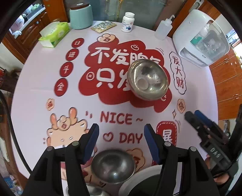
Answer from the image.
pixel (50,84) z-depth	25 centimeters
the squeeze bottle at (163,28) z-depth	29 centimeters
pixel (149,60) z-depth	24 centimeters
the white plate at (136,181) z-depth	21 centimeters
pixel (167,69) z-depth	33 centimeters
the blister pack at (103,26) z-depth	33 centimeters
